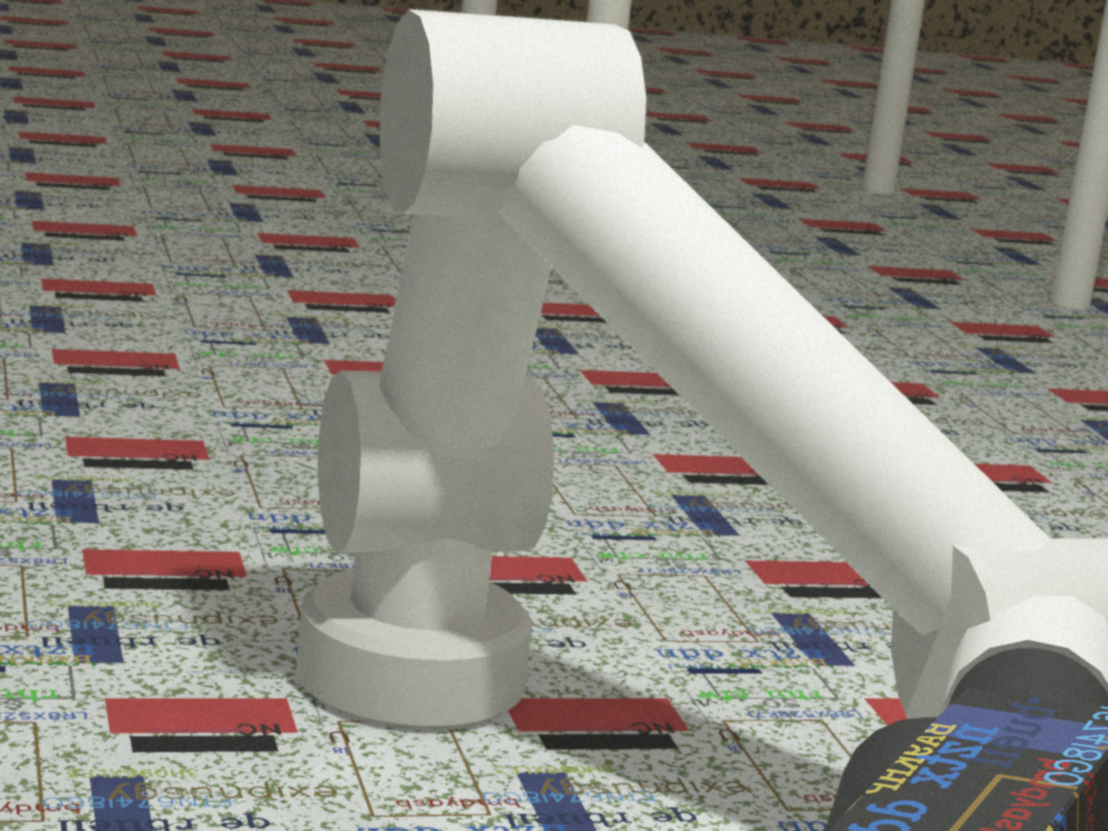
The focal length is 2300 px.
Query: How far does the camera sit from the point at [87, 620]?
Result: Approx. 935 mm.
Query: How far does the camera sit from the point at [873, 723]?
Result: Approx. 927 mm.
Query: How far does the camera sit from the point at [719, 630]?
Result: Approx. 1004 mm.
Query: How far does the camera sit from the point at [952, 681]?
Result: Approx. 697 mm.
